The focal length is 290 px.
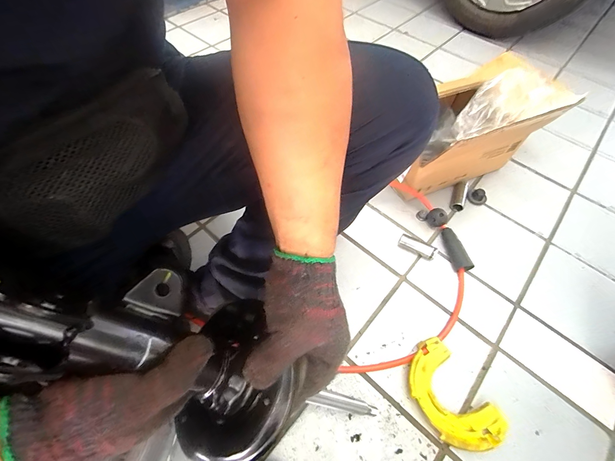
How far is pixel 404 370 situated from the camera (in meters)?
0.542

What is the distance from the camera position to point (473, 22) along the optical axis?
117.2 centimetres

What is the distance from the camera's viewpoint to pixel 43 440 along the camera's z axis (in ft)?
0.610

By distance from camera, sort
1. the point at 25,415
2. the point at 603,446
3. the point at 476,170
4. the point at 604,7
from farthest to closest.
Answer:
1. the point at 604,7
2. the point at 476,170
3. the point at 603,446
4. the point at 25,415

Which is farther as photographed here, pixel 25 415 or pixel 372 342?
pixel 372 342

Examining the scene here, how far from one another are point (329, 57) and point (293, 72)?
0.104 ft

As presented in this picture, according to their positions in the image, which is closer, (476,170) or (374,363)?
(374,363)

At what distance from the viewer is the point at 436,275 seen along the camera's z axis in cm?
64.5

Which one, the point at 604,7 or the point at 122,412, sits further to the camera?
the point at 604,7

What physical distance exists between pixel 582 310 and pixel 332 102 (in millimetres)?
885

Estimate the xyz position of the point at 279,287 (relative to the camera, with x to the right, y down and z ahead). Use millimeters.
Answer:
(-25, 51, 261)

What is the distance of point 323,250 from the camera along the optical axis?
0.878 feet

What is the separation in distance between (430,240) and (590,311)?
1.431 feet

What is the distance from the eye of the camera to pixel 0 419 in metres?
0.188

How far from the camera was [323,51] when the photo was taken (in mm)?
219

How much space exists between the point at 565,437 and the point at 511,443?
104mm

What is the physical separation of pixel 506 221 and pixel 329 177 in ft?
2.239

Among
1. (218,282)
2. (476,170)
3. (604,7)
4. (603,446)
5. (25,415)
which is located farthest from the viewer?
(604,7)

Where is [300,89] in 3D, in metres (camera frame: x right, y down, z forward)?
(-0.005, -0.108, 0.222)

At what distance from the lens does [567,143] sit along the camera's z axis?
885 mm

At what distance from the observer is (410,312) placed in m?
0.599

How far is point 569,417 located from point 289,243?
634mm

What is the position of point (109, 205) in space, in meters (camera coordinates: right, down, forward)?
(-0.169, -0.021, 0.247)
